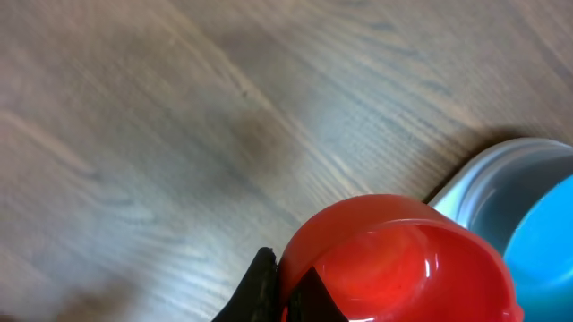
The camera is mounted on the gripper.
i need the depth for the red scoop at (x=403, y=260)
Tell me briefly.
About 103 mm.
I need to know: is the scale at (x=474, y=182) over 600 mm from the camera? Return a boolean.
false
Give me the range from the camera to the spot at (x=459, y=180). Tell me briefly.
269 mm.
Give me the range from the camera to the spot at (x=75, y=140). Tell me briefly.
Estimated at 267 mm.
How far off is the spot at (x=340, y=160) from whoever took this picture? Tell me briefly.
The spot at (x=340, y=160) sits about 280 mm away.
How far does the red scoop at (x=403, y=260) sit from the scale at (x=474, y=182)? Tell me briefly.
202 mm or so.
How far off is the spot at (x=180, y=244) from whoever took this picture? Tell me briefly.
290 mm, roughly.
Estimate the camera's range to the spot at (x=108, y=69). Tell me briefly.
That's 256 mm.
